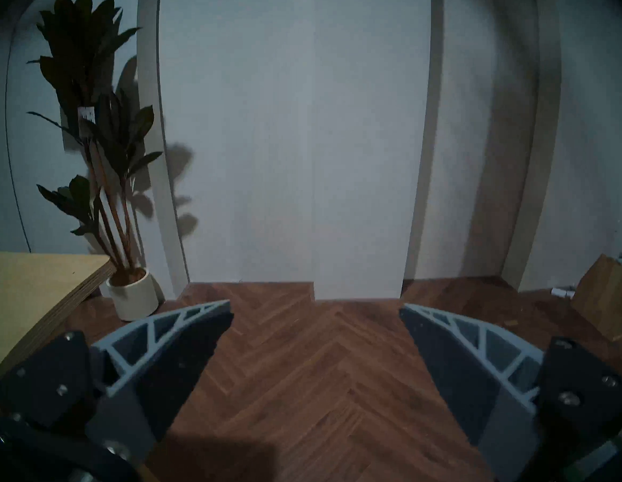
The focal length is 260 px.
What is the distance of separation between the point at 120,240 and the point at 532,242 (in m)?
2.301

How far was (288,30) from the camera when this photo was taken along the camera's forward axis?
1.102m

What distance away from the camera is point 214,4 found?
3.418 feet

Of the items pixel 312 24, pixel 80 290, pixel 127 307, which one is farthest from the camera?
pixel 127 307

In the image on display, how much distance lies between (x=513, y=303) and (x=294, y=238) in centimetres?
133.5

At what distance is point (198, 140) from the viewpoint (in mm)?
1304

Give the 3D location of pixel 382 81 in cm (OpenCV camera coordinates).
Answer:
(30.7, -68.5, 103.9)

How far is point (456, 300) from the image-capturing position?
1.418 metres

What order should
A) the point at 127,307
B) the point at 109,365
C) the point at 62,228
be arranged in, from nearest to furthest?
1. the point at 109,365
2. the point at 127,307
3. the point at 62,228

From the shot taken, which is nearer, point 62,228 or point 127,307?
point 127,307

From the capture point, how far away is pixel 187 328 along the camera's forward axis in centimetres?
8.6

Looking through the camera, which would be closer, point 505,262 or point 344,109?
point 344,109

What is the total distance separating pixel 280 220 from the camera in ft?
4.853

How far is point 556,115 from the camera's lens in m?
1.085

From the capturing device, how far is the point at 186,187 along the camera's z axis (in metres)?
1.402

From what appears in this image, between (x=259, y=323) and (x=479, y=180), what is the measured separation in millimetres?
1452

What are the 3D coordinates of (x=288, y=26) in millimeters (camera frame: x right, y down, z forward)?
(-111, -1014, 1094)

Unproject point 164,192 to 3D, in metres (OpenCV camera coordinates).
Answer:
(-0.774, -0.253, 1.325)

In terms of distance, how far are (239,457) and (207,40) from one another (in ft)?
5.580

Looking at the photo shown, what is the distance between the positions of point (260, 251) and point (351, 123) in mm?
876

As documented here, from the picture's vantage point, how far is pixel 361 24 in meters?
0.948

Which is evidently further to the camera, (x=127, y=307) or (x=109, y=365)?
(x=127, y=307)

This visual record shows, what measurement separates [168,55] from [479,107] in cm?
163.8
